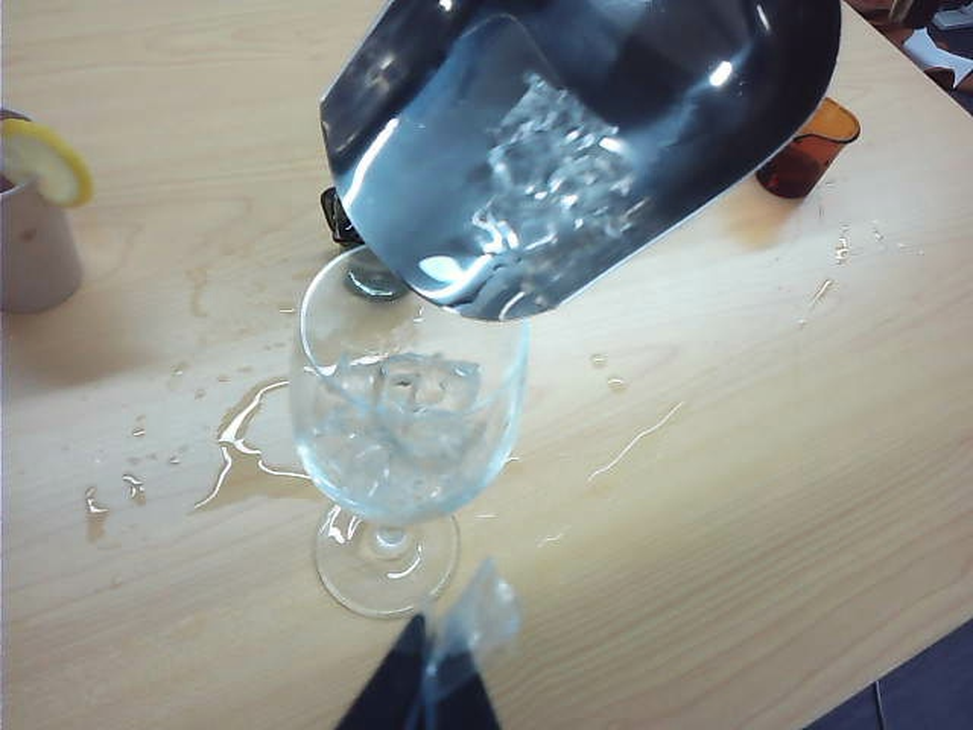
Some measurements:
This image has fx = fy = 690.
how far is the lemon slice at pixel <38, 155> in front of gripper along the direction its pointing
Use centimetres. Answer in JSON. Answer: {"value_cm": 26.6}
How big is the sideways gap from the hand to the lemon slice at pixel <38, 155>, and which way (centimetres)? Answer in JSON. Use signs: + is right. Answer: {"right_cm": -21.0}
